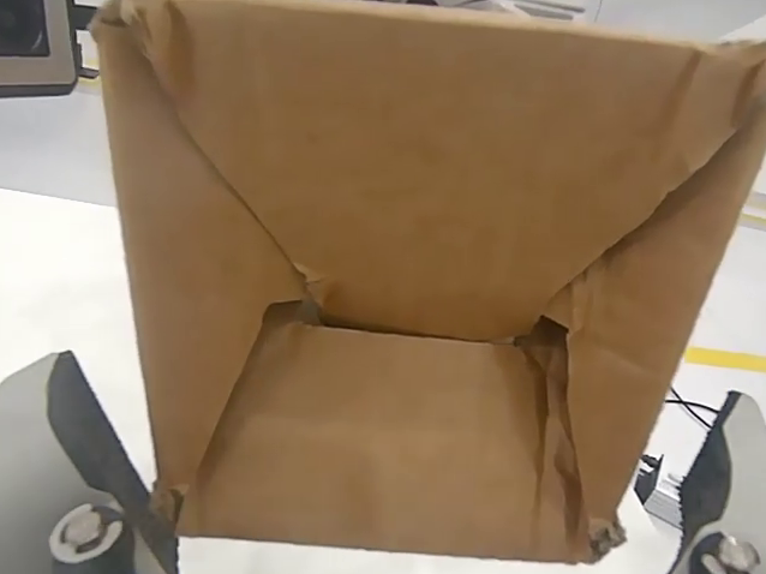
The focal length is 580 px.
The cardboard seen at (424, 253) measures 0.076 m across.
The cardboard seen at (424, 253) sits 0.081 m from the camera.
